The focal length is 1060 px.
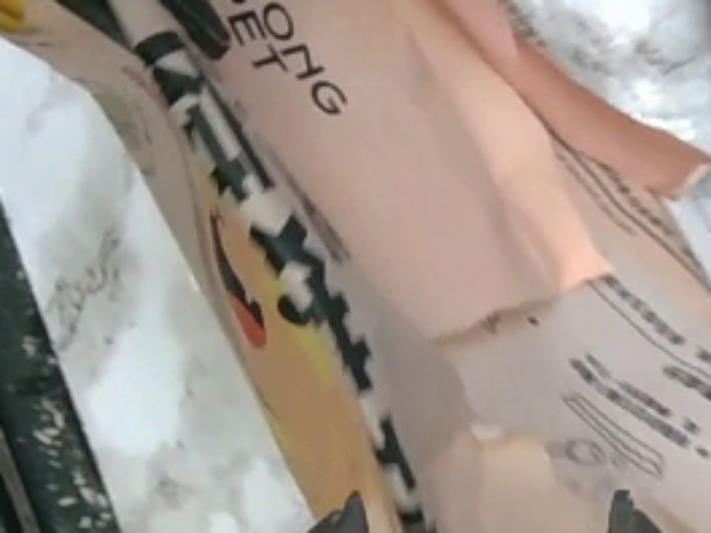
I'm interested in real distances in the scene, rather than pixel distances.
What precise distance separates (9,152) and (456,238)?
0.626ft

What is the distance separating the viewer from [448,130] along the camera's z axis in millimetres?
216

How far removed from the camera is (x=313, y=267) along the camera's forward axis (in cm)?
15.2

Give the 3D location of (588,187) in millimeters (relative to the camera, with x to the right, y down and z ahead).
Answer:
(52, -18, 235)

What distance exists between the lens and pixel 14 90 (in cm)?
35.2

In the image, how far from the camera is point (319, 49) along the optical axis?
20.5 cm

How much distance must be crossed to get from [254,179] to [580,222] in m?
0.100

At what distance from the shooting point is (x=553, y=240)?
22.5cm

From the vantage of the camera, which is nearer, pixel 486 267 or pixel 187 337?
pixel 486 267

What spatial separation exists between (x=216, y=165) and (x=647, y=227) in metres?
0.124

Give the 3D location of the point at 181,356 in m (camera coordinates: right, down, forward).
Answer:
(-0.053, 0.029, 0.338)

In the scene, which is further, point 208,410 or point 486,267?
point 208,410

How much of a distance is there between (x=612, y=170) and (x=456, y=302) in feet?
0.204

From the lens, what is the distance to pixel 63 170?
1.141ft

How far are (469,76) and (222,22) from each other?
0.057 m

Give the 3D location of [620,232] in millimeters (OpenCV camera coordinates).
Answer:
(60, -8, 236)

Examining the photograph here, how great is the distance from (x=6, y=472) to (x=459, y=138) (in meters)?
0.216

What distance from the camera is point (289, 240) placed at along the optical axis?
0.152 m

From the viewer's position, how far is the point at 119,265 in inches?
13.51

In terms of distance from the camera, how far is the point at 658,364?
0.730ft
